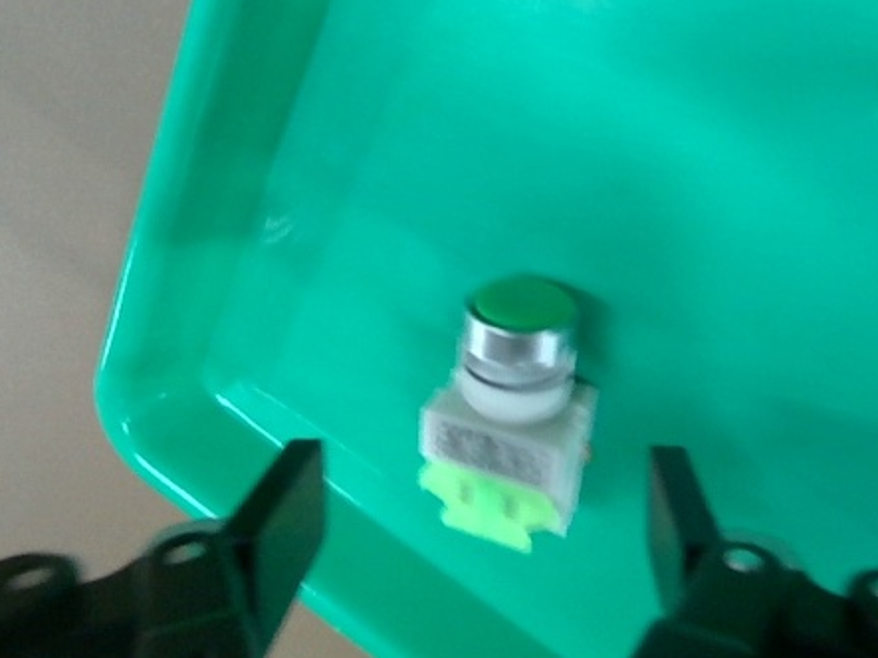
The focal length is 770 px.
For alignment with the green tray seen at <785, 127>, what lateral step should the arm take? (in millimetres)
64mm right
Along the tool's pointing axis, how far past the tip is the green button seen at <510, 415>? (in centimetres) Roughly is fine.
2cm
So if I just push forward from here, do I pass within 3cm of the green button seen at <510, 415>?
Yep
